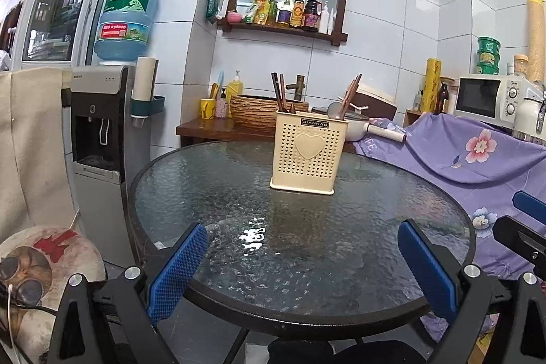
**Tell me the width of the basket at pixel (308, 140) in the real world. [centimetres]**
Something like 13.2 cm.

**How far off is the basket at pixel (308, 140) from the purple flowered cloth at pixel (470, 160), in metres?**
0.787 m

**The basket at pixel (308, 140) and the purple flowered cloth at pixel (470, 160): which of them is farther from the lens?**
The more distant is the purple flowered cloth.

